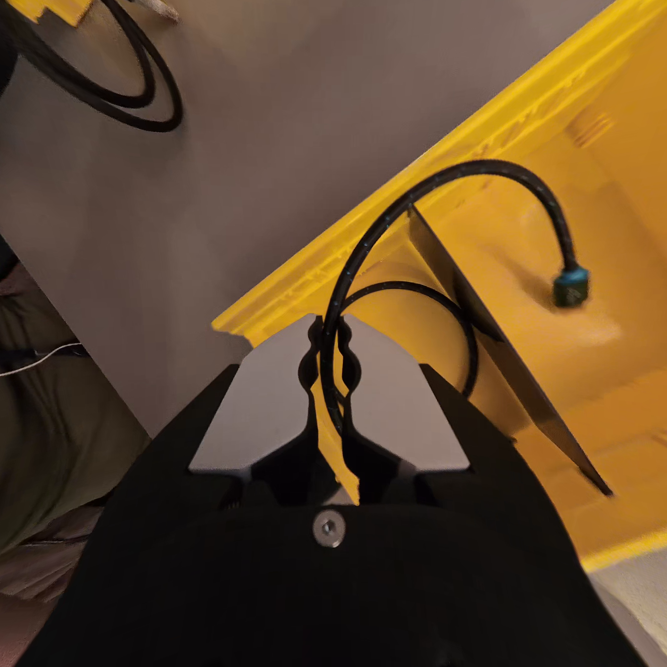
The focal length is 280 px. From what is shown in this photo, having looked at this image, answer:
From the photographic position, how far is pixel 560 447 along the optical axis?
193 mm

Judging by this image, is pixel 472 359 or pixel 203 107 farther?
pixel 203 107

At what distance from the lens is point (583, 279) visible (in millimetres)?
184

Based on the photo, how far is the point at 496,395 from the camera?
9.16 inches

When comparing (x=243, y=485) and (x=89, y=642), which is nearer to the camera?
(x=89, y=642)

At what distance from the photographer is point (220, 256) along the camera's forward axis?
277 millimetres

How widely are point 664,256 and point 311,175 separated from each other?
27.1 cm

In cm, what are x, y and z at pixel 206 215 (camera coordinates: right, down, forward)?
(-12.5, -11.6, 27.5)

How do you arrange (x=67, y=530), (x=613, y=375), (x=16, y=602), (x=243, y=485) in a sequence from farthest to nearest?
(x=67, y=530)
(x=16, y=602)
(x=613, y=375)
(x=243, y=485)

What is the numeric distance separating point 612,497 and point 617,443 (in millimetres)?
41

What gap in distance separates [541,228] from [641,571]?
11.19 inches

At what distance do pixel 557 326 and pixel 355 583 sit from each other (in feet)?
0.811

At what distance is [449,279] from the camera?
0.640 feet

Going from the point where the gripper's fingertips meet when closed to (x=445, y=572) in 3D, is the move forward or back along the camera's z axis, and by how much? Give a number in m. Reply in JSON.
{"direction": "back", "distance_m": 0.100}

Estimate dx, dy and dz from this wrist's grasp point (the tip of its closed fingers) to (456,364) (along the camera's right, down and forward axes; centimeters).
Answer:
(10.6, 3.4, 9.2)

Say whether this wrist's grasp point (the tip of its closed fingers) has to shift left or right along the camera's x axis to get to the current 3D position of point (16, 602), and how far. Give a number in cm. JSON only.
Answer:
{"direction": "left", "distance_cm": 26.6}

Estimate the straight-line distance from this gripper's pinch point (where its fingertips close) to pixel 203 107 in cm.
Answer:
26.6

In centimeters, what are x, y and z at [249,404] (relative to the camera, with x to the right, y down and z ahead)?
(-2.4, 2.0, 8.0)

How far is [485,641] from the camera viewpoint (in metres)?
0.038

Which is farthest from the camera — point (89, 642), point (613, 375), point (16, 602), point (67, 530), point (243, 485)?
point (67, 530)

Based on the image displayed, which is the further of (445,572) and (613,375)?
(613,375)

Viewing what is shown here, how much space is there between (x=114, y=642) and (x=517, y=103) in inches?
8.34

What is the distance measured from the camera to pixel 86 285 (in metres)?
0.318

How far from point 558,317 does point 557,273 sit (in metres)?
0.034

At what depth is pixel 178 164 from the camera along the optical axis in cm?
27.6

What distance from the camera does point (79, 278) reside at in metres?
0.319

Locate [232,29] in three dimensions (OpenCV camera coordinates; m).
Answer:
(-0.090, -0.270, 0.248)
